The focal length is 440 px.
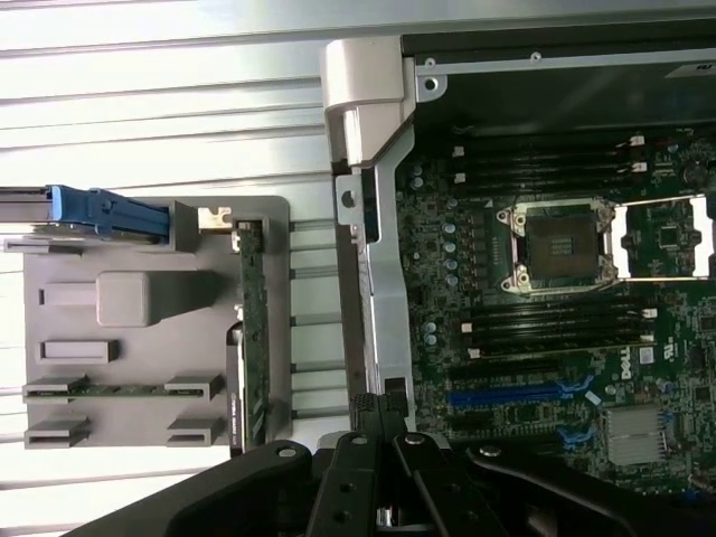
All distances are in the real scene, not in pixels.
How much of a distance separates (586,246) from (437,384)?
16.4 centimetres

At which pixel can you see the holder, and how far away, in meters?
[144,241], 0.314 meters

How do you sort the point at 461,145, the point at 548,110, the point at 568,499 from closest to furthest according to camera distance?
1. the point at 568,499
2. the point at 548,110
3. the point at 461,145

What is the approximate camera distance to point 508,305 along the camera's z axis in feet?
1.16

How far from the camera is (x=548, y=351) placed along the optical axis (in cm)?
35.4

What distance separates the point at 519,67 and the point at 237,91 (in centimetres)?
24.6

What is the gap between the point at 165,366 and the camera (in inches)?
14.30

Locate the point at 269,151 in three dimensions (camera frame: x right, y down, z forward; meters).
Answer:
(-0.073, -0.102, 0.368)

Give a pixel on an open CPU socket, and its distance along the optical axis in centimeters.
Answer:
[558,245], 35.3 centimeters

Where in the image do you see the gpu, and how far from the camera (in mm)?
[252, 337], 303 mm

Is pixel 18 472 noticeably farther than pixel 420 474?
Yes

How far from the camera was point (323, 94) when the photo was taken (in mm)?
212

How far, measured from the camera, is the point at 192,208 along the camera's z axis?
35.5 cm

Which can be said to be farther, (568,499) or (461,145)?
(461,145)

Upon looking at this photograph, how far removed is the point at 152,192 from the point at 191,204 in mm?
36

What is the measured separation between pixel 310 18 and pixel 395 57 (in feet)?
0.69

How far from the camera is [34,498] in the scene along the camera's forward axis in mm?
372

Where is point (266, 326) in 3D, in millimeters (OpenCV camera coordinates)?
(-70, 41, 345)

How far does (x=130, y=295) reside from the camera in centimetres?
22.3

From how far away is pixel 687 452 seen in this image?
1.187 feet
